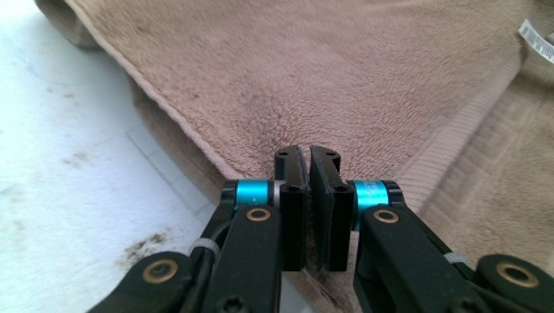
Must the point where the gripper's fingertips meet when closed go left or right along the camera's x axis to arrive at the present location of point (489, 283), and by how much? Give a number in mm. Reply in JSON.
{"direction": "right", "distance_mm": 30}

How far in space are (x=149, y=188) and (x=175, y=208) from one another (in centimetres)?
1.9

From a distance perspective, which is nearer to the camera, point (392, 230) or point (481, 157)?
point (392, 230)

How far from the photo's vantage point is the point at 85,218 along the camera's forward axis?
0.451 feet

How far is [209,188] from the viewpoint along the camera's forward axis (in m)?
0.149

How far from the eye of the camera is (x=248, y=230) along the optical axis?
0.213 feet

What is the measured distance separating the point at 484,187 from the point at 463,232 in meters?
0.046

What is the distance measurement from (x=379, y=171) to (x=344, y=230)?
9.0 cm

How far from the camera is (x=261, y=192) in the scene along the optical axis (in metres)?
0.085

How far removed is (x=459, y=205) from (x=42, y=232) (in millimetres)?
217

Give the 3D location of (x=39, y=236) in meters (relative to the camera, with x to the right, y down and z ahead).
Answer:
(-0.110, 0.038, 0.130)

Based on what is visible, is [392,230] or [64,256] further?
[64,256]

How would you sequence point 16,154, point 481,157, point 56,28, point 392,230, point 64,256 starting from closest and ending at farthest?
point 392,230 → point 64,256 → point 16,154 → point 481,157 → point 56,28

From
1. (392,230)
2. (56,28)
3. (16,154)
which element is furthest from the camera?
(56,28)

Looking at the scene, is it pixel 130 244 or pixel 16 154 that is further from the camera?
pixel 16 154

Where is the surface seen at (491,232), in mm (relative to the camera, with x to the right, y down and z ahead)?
(112, 40, 145)

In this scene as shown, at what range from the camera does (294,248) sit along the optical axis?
3.21 inches

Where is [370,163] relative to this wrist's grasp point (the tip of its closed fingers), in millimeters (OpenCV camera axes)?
(44, -2, 51)

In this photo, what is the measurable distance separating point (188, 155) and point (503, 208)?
0.184 m

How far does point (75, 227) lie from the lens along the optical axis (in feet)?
0.441

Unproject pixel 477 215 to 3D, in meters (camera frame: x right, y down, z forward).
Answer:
(0.112, 0.034, 0.156)

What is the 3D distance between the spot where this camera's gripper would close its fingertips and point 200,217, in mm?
63

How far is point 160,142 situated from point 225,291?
138 millimetres

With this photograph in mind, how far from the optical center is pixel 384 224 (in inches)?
2.66

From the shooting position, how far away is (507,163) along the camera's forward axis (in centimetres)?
18.4

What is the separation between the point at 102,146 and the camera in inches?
6.42

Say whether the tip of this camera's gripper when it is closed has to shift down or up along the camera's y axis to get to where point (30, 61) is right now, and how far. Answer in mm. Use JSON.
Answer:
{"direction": "up", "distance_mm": 74}
